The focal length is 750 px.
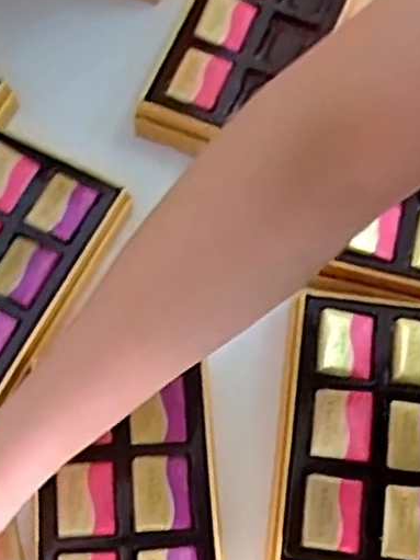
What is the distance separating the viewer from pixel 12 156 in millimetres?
482

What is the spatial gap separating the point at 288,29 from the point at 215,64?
0.061 metres

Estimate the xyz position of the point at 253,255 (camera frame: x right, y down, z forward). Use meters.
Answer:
(0.018, -0.009, 0.322)

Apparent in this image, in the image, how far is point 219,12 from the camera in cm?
54.4

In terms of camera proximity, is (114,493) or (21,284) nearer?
(114,493)

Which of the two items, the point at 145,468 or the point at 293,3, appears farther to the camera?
the point at 293,3

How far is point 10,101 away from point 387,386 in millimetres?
308

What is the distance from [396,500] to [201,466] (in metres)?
0.108

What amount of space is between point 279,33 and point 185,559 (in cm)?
35.3

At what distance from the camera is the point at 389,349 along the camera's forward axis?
0.447 m

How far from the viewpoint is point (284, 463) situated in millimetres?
421

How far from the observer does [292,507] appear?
0.407 m

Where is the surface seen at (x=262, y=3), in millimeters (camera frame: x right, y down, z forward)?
(34, -185, 551)

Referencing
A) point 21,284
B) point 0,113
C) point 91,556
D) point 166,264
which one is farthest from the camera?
point 0,113

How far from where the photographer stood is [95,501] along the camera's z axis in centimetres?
39.8

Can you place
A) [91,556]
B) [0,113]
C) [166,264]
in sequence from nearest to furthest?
1. [166,264]
2. [91,556]
3. [0,113]

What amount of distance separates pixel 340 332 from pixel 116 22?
28.8cm

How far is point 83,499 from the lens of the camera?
398 millimetres

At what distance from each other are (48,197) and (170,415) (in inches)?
6.20

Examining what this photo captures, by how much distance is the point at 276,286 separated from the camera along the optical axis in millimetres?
339

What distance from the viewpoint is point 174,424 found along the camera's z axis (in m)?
0.421

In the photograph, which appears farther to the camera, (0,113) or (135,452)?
(0,113)

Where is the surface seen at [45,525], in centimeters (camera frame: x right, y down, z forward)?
(-8.9, 13.3, 39.0)
